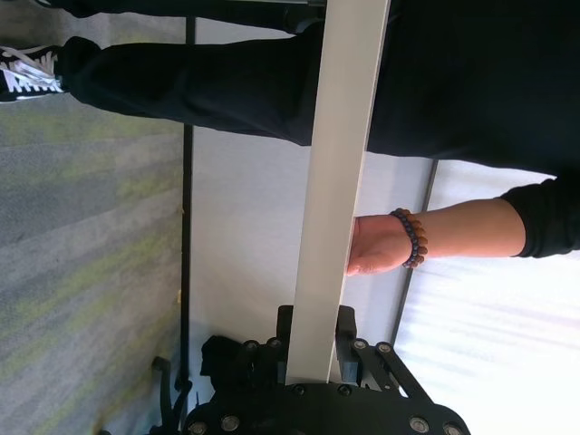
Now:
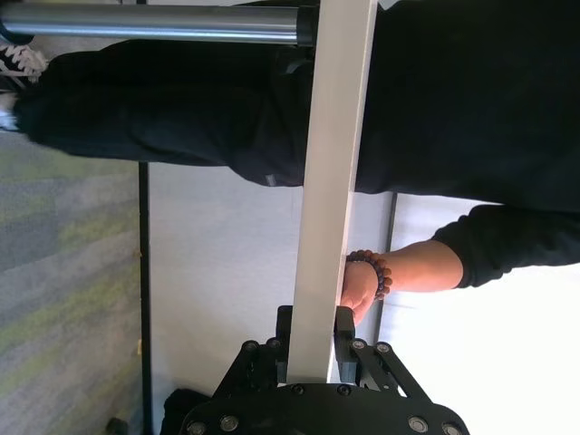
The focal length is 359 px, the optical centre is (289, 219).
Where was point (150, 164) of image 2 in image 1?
[195, 127]
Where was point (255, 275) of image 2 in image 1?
[291, 237]
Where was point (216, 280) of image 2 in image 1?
[253, 239]
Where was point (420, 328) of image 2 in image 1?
[446, 294]
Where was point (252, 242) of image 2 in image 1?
[290, 205]
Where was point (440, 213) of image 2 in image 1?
[477, 187]
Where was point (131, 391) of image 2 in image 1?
[172, 334]
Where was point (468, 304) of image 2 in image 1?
[495, 274]
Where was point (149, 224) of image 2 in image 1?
[192, 183]
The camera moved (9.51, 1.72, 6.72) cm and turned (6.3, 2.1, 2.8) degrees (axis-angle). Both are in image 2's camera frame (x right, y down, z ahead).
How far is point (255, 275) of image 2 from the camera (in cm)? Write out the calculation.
Match in image 1: (291, 237)
Lens distortion: small
With the camera's turn undone = (291, 237) rotated by (-6.3, -2.1, -2.8) degrees = (280, 277)
Parallax in x = 280 − 255 = 25 px
Pixels from centre = 280 − 289 = -9 px
Depth = (focal length × move right − pixels from centre × move ahead) ÷ parallax = (359 × 9.51 − (-9) × 6.72) ÷ 25 = (3414.09 − (-60.48)) ÷ 25 = 3474.57 ÷ 25 = 139.0 cm
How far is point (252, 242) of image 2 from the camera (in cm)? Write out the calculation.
Match in image 1: (290, 205)
Lens distortion: small
With the camera's turn undone = (290, 205) rotated by (-6.3, -2.1, -2.8) degrees = (277, 245)
Parallax in x = 277 − 252 = 25 px
Pixels from centre = 277 − 289 = -12 px
Depth = (focal length × move right − pixels from centre × move ahead) ÷ parallax = (359 × 9.51 − (-12) × 6.72) ÷ 25 = (3414.09 − (-80.64)) ÷ 25 = 3494.73 ÷ 25 = 139.8 cm
